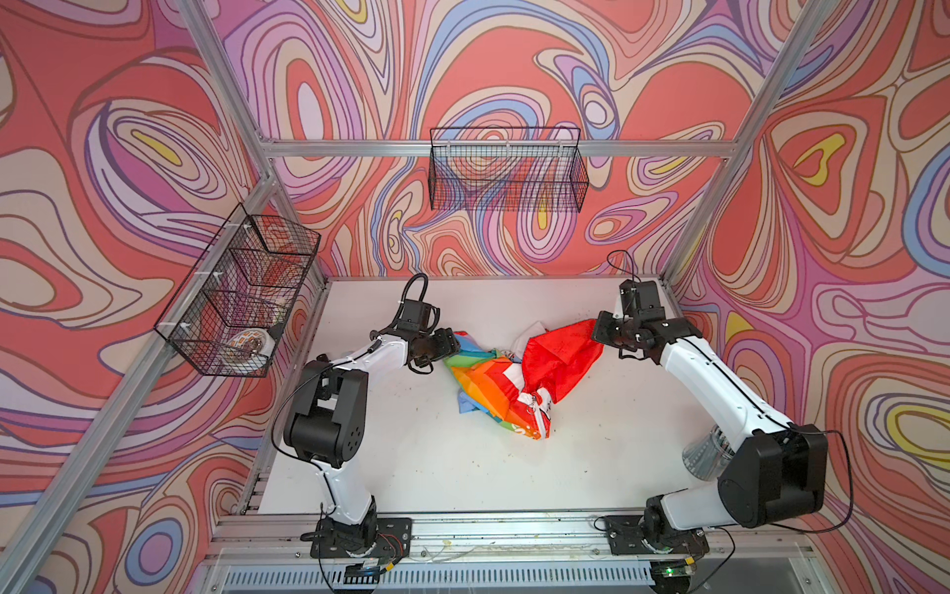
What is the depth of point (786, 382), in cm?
78.3
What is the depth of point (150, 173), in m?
0.62
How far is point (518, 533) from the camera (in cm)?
76.7
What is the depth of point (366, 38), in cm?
76.2
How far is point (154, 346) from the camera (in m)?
0.61
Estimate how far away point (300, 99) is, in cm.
84.0
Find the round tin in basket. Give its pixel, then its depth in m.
(251, 347), 0.717 m
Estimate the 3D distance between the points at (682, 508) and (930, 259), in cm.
52.4
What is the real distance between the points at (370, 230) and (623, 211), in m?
0.76
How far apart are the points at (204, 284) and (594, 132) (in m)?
0.93
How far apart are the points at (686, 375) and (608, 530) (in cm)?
41.4
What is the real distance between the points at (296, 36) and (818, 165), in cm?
108.0
